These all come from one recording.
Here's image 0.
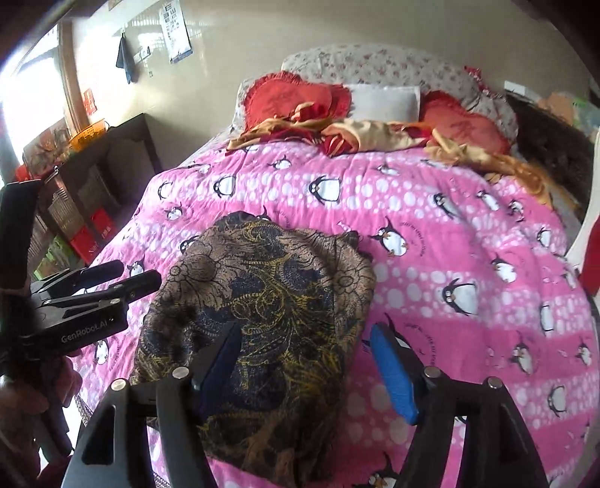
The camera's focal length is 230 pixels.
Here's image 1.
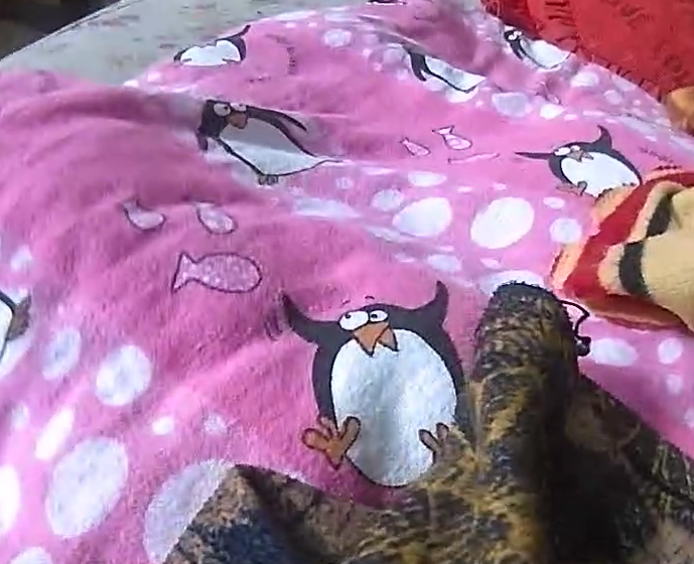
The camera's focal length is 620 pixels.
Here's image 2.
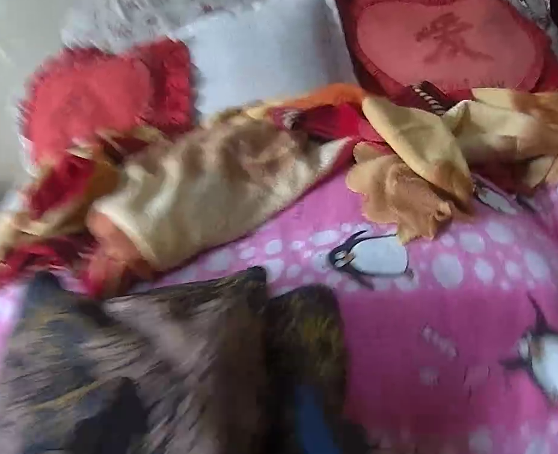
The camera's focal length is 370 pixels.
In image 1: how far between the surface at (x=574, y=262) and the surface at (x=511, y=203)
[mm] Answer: 37 mm
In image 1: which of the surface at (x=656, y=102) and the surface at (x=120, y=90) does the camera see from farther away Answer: the surface at (x=656, y=102)
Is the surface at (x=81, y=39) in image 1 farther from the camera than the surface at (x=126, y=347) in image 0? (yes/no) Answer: yes
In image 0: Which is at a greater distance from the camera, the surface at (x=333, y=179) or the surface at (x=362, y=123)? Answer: the surface at (x=362, y=123)
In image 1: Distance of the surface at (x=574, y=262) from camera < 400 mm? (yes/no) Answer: yes
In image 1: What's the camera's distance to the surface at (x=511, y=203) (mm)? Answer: 200 mm
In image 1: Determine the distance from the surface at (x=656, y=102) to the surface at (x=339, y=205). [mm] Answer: 293 mm
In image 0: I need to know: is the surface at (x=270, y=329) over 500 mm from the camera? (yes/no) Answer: no
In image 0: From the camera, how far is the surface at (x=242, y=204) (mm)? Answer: 369 mm
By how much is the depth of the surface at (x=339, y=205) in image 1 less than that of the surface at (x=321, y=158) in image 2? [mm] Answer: 93 mm
